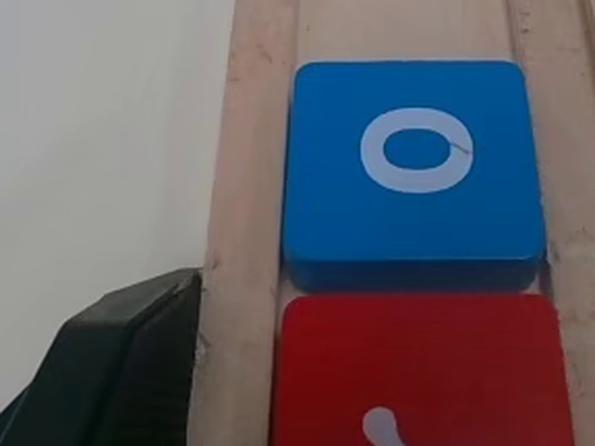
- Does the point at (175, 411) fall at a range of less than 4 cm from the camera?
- Nope
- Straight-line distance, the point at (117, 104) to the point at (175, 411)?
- 53 mm
